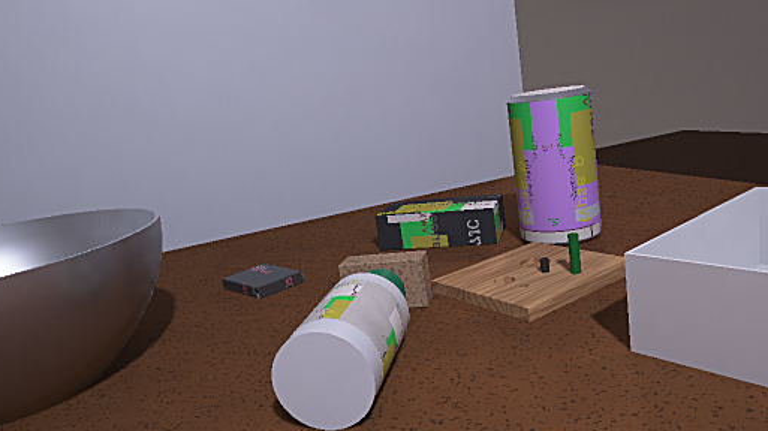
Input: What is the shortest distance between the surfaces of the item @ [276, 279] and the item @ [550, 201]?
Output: 18.4 centimetres.
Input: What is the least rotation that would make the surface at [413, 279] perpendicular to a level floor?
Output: 0°.
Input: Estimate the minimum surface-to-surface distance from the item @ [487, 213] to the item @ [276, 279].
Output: 8.7 centimetres.
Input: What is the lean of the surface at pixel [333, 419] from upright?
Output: 0°.
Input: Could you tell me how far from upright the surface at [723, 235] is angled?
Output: 0°.
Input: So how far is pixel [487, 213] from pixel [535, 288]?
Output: 14.7 centimetres.
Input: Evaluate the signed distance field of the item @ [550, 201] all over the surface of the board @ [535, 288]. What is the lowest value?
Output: 1.0 centimetres.
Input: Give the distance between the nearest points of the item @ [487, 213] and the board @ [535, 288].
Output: 4.6 centimetres.
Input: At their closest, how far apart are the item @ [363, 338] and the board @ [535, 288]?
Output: 4.9 centimetres.
